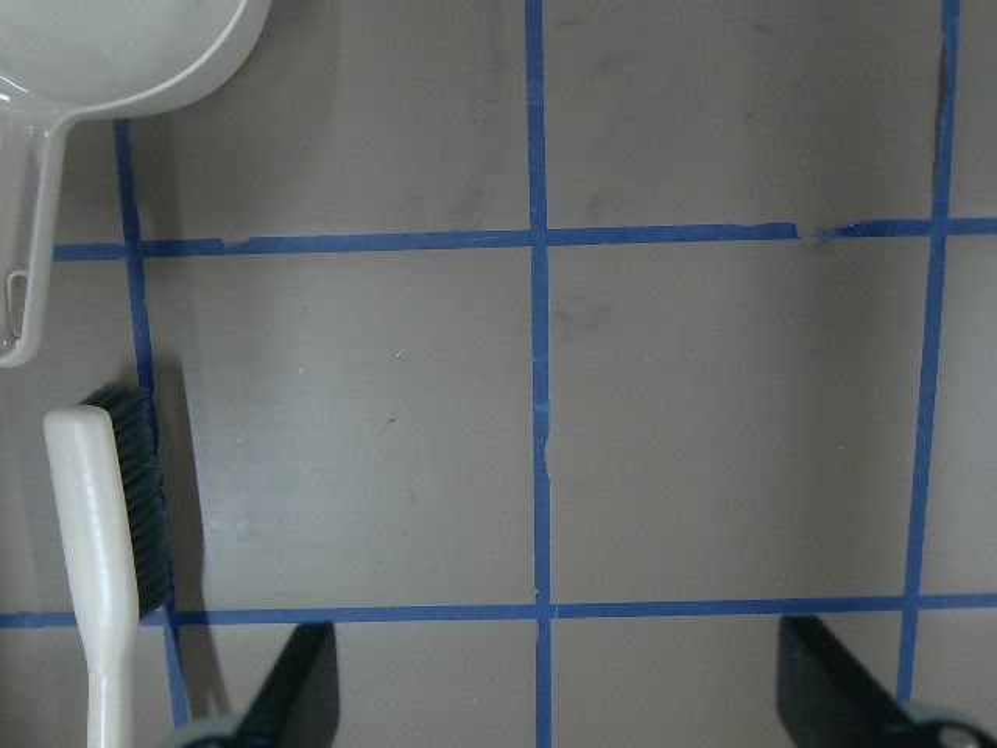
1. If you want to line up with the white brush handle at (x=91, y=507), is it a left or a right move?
Left
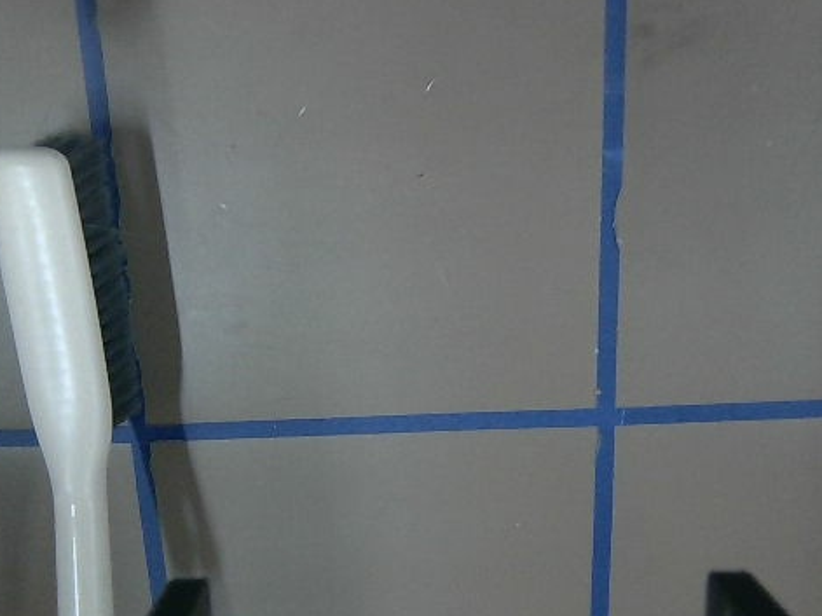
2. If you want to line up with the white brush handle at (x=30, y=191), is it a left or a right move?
Left
